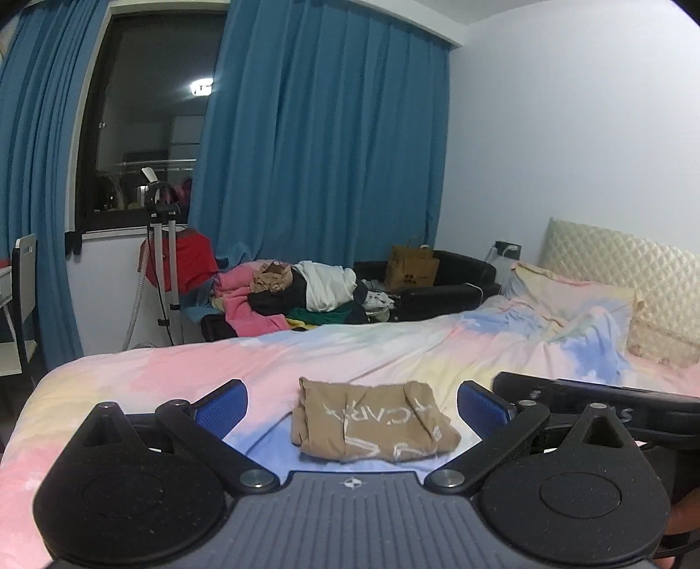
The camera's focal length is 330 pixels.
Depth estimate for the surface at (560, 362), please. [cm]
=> 80.7 centimeters.
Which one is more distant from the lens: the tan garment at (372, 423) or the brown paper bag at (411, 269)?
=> The brown paper bag.
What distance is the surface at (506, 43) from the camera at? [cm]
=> 142.1 centimeters.
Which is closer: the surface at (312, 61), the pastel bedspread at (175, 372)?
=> The pastel bedspread at (175, 372).
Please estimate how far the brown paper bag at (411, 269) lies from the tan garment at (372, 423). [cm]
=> 152.9 centimeters.
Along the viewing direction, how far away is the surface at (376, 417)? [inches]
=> 22.0 inches.
